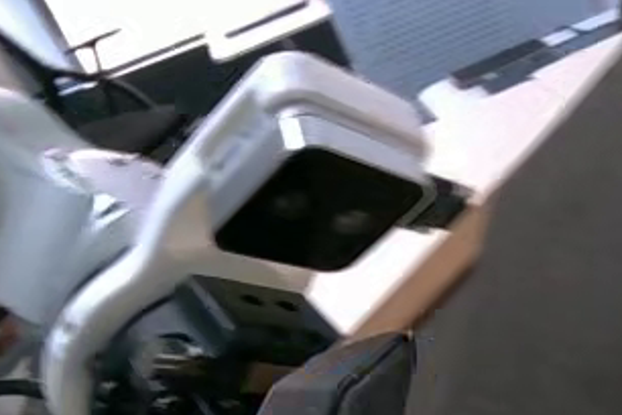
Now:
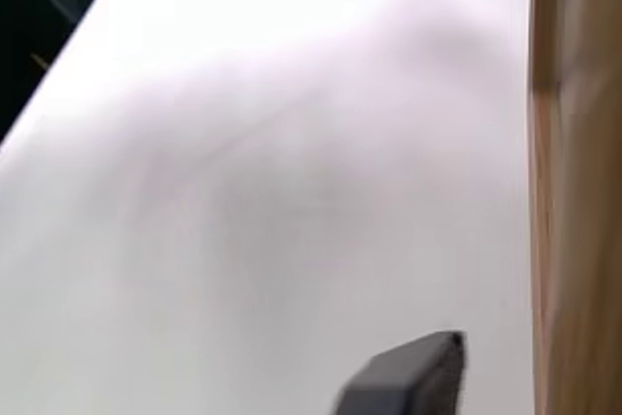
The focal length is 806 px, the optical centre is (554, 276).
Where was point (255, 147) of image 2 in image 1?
out of view
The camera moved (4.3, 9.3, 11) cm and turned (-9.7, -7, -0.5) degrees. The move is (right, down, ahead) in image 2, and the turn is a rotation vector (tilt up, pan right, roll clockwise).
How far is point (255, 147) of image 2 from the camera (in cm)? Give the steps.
Match in image 1: out of view, so can't triangulate
Depth ≈ 26.4 cm
